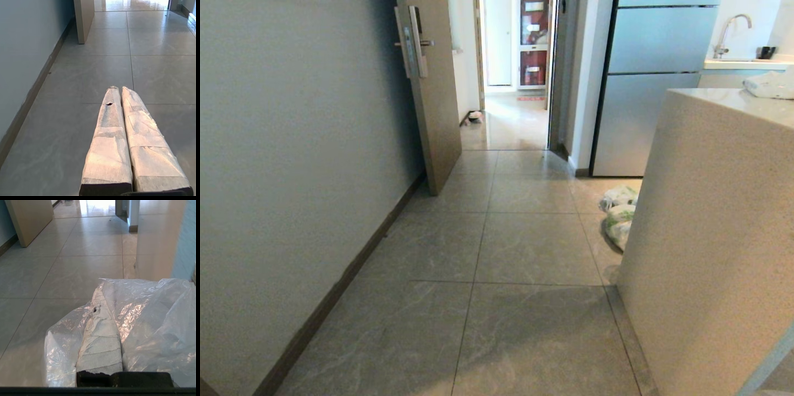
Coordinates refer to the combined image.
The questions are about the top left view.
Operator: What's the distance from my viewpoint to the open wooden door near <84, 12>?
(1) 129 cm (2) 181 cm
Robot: (2)
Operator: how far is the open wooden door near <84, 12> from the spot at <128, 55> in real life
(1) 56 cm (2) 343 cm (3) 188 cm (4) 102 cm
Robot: (1)
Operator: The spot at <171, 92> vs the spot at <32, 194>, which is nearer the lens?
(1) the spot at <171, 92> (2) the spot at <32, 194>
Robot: (2)
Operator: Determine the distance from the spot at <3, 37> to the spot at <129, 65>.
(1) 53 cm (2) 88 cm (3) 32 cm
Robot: (2)
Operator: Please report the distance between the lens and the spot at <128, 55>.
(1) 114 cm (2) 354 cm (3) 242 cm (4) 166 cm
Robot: (4)
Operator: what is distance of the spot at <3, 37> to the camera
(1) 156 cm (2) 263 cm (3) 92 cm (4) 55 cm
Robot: (3)
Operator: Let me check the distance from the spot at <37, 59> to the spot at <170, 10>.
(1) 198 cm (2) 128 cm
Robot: (1)
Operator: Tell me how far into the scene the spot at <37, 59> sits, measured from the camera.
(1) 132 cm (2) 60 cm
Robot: (1)
